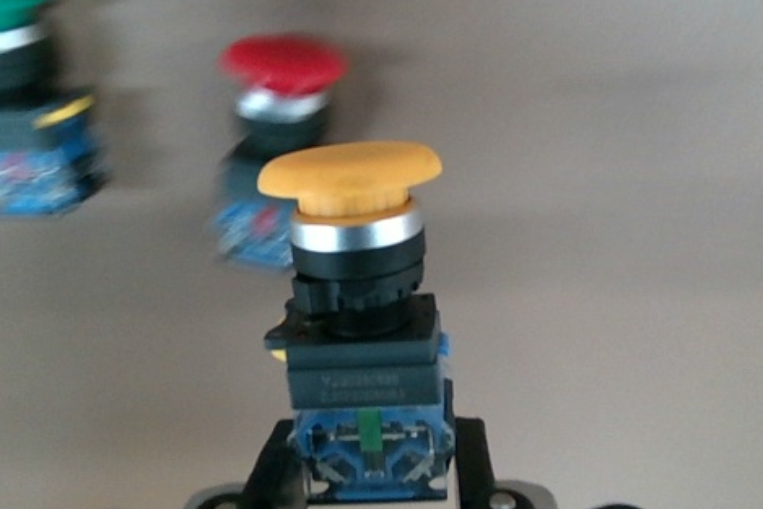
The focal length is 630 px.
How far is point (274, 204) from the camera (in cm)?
22.2
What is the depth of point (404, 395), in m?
0.14
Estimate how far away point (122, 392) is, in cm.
30.5
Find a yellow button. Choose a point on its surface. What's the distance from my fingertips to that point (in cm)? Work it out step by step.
Where the fingertips would meet: pixel (378, 451), depth: about 16.4 cm
Yellow button: pixel (342, 179), depth: about 13.2 cm
Ahead = object depth - fingertip depth = 13.2 - 16.4 = -3.2 cm
Right of the fingertips: about -0.5 cm
Down from the fingertips: about -6.9 cm
Distance = sqrt(ahead^2 + right^2 + down^2) = sqrt((-3.2)^2 + (-0.5)^2 + (-6.9)^2) = 7.6 cm
